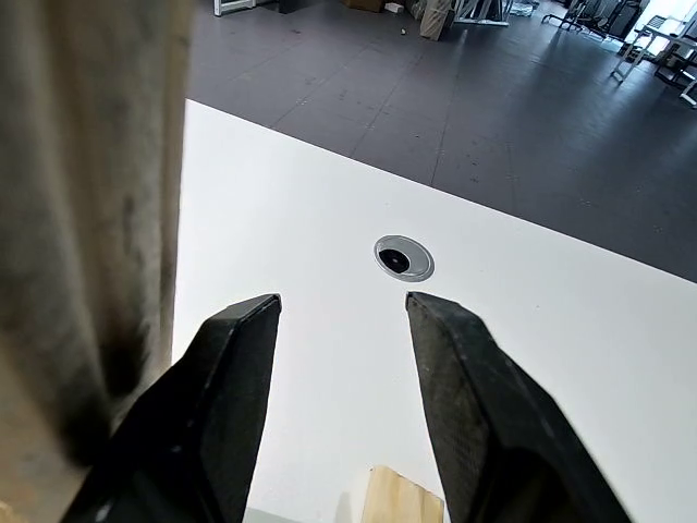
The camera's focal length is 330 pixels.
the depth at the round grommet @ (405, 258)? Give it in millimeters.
It's about 315 mm away.
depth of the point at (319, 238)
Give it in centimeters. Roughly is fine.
Roughly 31 cm from the viewpoint.
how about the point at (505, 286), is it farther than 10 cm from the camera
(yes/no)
yes
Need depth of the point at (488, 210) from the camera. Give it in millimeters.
Estimated at 401 mm.
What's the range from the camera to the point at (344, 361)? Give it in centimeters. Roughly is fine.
I'd estimate 23 cm.
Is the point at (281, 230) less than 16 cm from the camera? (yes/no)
no
